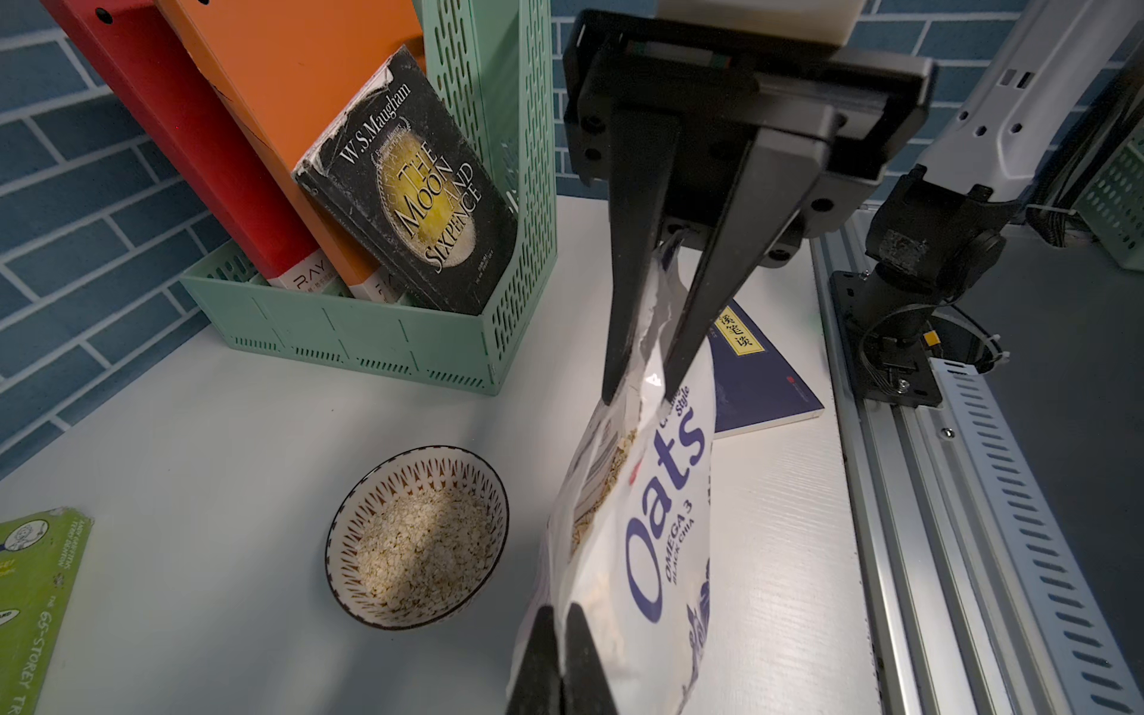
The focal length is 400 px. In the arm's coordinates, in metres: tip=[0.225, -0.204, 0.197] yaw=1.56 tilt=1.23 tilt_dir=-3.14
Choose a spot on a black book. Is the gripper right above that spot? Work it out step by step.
Black book: pixel (391, 170)
Going straight down, the gripper lands at: (559, 610)
Error right in the image ≈ -0.131 m
Error up in the image ≈ 0.301 m
Image right, in the arm's axes = (cos(yaw), sin(yaw)) = (cos(1.56), sin(1.56)) = (0.011, 1.000)
Image up, in the arm's axes = (-sin(yaw), cos(yaw)) = (-1.000, 0.011)
Move = error right × image right + error up × image up = -0.131 × (0.011, 1.000) + 0.301 × (-1.000, 0.011) = (-0.302, -0.128) m
New position = tip + move = (0.225, -0.204) + (-0.302, -0.128) = (-0.077, -0.332) m
Length of the move = √((-0.302)² + (-0.128)²) = 0.328 m
Lined up (within 0.02 m)? 0.328 ≥ 0.02, so no
